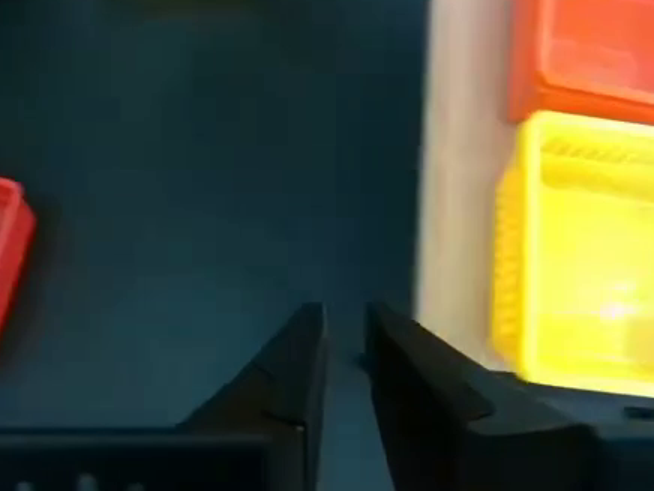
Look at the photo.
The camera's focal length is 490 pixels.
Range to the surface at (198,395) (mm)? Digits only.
374
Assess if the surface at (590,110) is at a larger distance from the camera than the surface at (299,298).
no
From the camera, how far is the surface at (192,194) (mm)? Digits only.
405
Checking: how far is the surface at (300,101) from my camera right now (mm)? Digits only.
432
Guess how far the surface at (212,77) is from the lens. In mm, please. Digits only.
427
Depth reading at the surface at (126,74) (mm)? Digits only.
420
